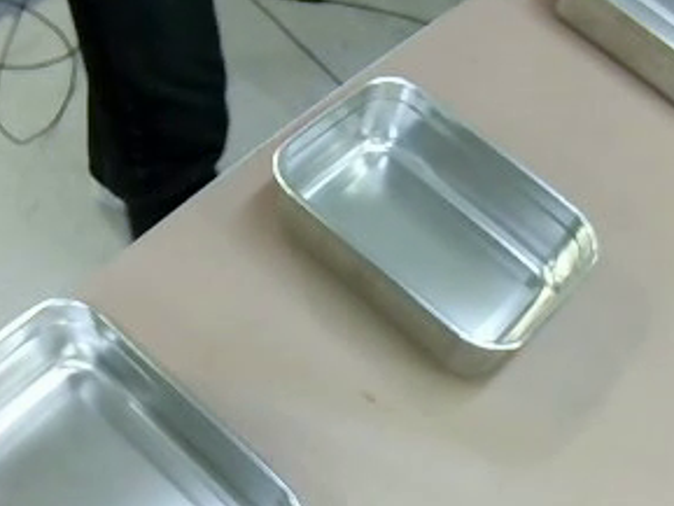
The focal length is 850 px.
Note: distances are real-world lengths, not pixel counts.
I'd like to know the distance between the point at column 122, row 348 and the point at column 402, row 472. Roughly is fine. Tell me briefly. Around 7 inches.
Distance from camera to the point at column 402, row 472: does it exceed 37 inches? True or false? false
Work out how far the point at column 507, row 45 is from the camera's viewpoint. Roughly is fine. Tell me briefly. Around 26 inches.
